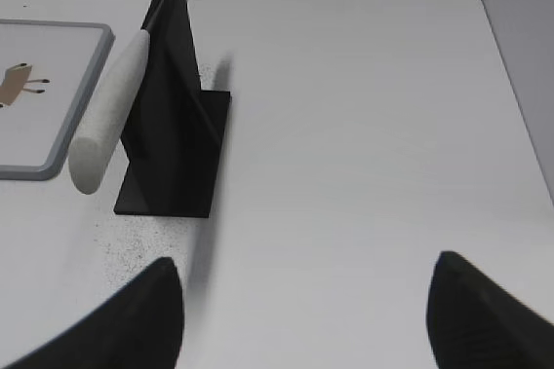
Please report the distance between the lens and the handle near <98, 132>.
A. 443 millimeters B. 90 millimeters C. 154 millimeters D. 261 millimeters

D

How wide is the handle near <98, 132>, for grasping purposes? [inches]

0.9 inches

